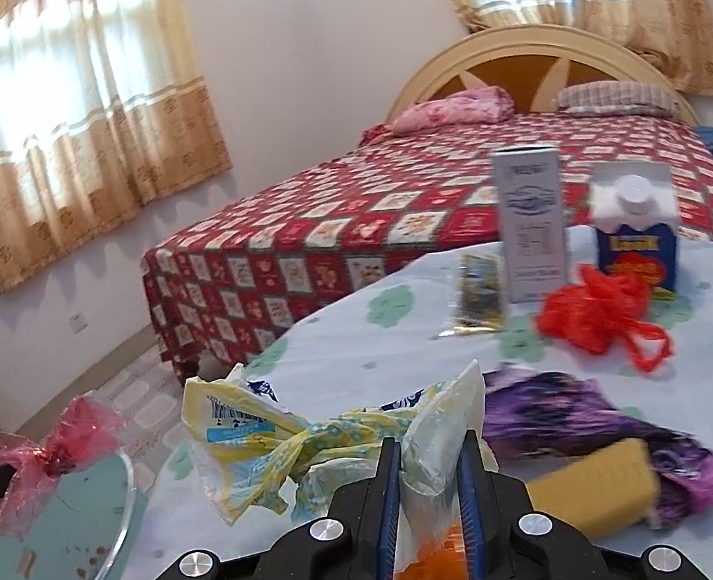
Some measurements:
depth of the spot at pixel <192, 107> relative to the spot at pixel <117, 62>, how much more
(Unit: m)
0.41 metres.
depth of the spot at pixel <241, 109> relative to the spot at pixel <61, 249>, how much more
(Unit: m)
0.83 metres.
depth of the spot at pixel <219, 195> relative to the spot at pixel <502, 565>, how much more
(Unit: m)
2.45 metres.
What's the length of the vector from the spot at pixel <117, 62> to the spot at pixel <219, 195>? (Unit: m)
1.07 metres.
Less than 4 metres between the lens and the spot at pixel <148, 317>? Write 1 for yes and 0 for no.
1
